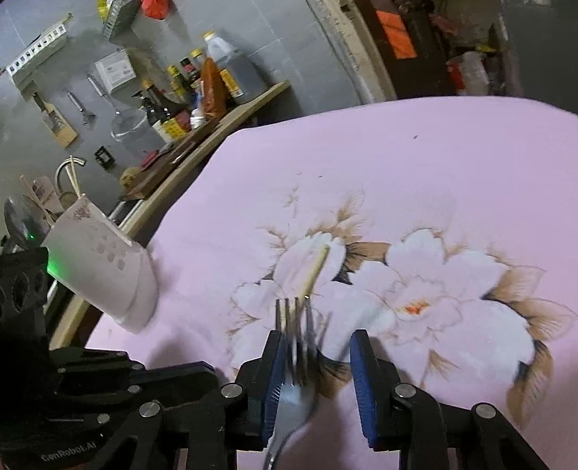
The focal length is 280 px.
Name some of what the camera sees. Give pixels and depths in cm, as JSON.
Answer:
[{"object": "shelf", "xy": [205, 132], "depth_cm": 59.8}, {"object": "white utensil cup", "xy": [102, 275], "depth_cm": 20.6}]

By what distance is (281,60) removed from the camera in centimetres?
63.3

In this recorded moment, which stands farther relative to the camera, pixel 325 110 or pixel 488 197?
pixel 325 110

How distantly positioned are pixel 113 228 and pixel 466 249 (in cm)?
32.3

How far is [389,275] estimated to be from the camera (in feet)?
0.431

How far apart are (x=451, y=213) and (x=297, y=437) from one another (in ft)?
0.455

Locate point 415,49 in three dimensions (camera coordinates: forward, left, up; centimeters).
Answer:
(93.8, -53.6, 86.7)

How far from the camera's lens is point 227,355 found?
0.151 metres

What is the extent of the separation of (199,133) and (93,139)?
546mm

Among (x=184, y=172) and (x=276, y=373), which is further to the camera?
(x=184, y=172)

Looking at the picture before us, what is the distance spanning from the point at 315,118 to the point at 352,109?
0.050 metres

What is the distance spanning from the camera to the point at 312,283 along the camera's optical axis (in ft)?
0.512

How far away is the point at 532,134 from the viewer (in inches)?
5.05

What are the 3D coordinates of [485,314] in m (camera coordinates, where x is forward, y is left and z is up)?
(0.089, -0.081, -0.031)

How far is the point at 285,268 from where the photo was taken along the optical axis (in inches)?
6.96

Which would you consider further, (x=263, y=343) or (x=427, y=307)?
(x=263, y=343)

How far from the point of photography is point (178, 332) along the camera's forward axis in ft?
0.625

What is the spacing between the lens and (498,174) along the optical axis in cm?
12.9
